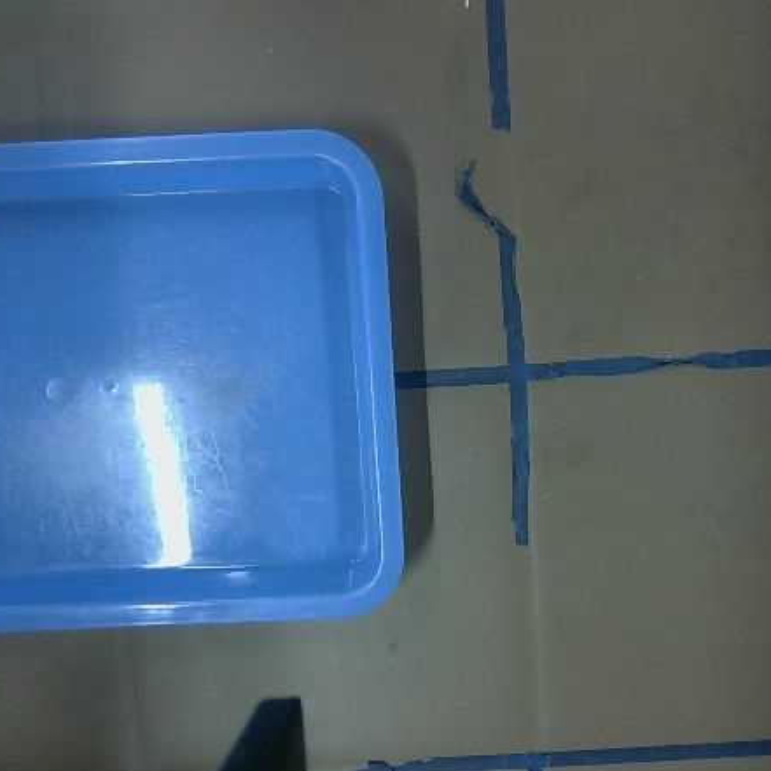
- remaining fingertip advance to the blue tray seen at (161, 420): 313 mm
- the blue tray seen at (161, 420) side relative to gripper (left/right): left
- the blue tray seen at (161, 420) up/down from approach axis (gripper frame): up by 29 mm
